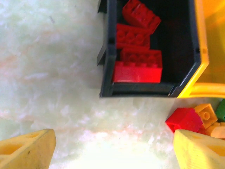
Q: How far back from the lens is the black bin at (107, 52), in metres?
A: The camera is 0.142 metres from the black bin at (107, 52).
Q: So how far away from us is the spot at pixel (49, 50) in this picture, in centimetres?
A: Maybe 20.2 centimetres.
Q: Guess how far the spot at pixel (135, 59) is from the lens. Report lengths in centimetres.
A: 21.1 centimetres from the camera.
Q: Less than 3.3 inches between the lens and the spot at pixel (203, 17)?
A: Nope
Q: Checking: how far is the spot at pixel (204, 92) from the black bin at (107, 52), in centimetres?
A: They're about 17.7 centimetres apart.
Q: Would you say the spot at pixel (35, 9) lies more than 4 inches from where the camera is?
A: Yep
